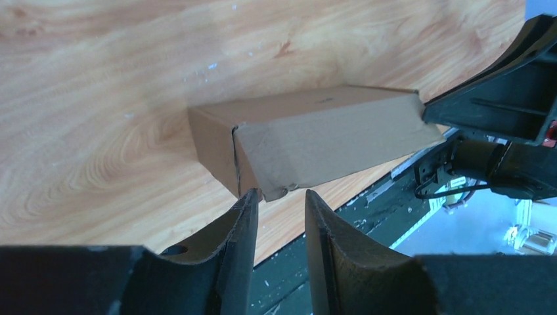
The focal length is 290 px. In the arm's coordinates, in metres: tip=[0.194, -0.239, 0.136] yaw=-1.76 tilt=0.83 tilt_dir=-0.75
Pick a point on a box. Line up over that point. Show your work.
Box: at (281, 144)
Where the gripper would land: (272, 188)
Error right in the picture: about 0.014 m
Error up in the picture: about 0.021 m
Picture right, in the arm's axes = (cos(yaw), sin(yaw)) = (cos(-1.76), sin(-1.76)) = (-0.188, -0.982)
Picture up, in the arm's axes = (-sin(yaw), cos(yaw)) = (0.982, -0.188)
Move = error right * picture right + error up * picture up = 0.014 * (-0.188, -0.982) + 0.021 * (0.982, -0.188) = (0.018, -0.018) m
New position = tip + move = (0.194, -0.239) + (0.018, -0.018) = (0.212, -0.257) m
Length of the move = sqrt(0.018^2 + (-0.018)^2) = 0.025 m
Lined up already (within 0.02 m)? 0.025 >= 0.02, so no
